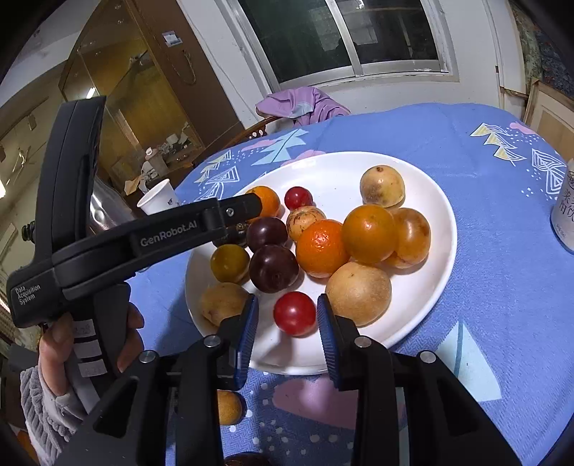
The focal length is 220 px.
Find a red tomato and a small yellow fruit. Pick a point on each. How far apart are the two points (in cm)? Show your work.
Red tomato: at (294, 313), depth ≈ 13.8 cm
Small yellow fruit: at (228, 407), depth ≈ 11.9 cm
Gap across the image ≈ 8.4 cm
Depth gap = 13.8 − 11.9 = 1.9 cm
Distance = √(gap across the image² + depth gap²) = √(8.4² + 1.9²) = 8.6 cm
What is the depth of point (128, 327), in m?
0.098
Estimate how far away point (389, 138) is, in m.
0.306
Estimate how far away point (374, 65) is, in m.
0.869
